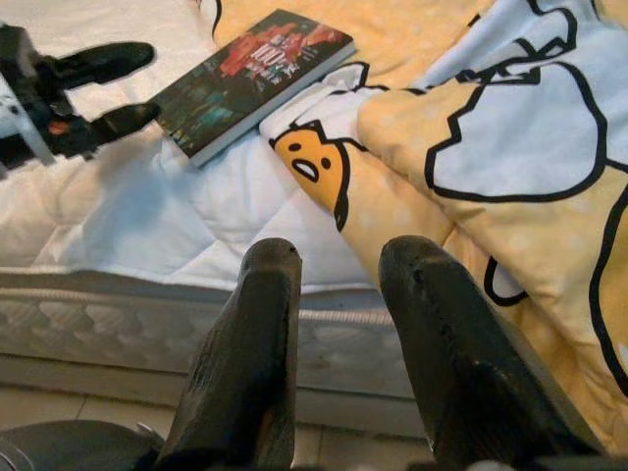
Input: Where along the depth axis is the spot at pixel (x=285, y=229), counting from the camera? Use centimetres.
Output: about 34 cm
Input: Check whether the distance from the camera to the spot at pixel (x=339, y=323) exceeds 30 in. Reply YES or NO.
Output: NO
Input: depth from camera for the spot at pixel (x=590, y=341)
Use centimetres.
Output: about 22 cm
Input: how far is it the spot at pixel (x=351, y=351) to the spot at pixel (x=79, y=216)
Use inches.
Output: about 12 in
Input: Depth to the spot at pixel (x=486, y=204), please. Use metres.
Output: about 0.24 m
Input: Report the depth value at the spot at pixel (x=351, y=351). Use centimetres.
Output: about 39 cm
